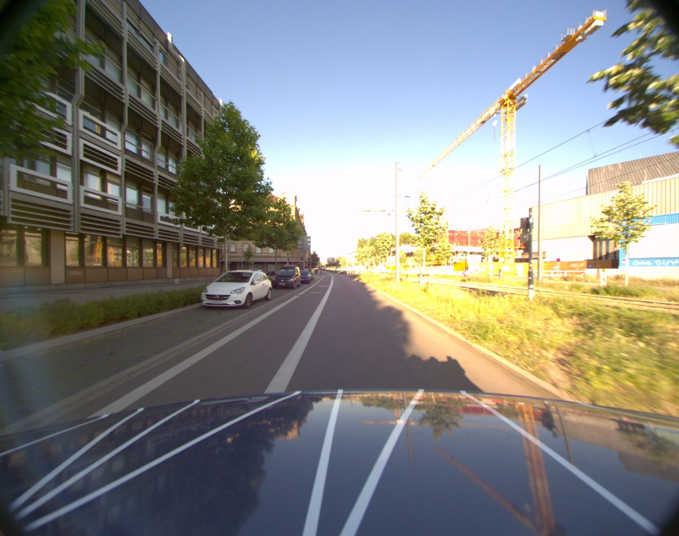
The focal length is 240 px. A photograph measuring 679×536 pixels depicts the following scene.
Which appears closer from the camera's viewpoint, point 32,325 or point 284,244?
point 32,325

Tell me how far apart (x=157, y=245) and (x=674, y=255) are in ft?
190

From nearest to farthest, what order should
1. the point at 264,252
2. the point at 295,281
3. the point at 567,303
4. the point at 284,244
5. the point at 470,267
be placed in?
the point at 567,303 → the point at 295,281 → the point at 284,244 → the point at 470,267 → the point at 264,252

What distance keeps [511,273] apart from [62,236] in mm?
58969

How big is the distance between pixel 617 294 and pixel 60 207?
1101 inches

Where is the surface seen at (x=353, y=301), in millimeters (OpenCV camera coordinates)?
(661, 1546, 12139)

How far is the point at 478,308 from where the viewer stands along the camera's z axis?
8.95 m

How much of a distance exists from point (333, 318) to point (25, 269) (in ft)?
49.4

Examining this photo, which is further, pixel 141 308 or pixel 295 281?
pixel 295 281

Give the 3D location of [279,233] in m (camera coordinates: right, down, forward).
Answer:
(-5.69, -3.45, 22.05)

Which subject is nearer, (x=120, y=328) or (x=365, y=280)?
(x=120, y=328)

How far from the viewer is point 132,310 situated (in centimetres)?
682

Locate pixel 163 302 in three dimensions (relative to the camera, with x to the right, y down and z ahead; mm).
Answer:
(-6030, 1083, 8091)

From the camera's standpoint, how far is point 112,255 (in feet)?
51.3

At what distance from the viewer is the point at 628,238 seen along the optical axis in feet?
45.0

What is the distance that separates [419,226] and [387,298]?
4.67 metres

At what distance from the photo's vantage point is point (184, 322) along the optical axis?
7.36 meters

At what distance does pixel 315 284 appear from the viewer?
25143mm

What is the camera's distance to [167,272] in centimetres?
1981

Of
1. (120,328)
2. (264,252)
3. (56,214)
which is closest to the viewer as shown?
(120,328)

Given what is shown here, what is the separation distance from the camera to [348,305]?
10.6m

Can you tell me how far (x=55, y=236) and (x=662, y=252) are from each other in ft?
195

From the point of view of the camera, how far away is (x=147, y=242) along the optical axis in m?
18.3
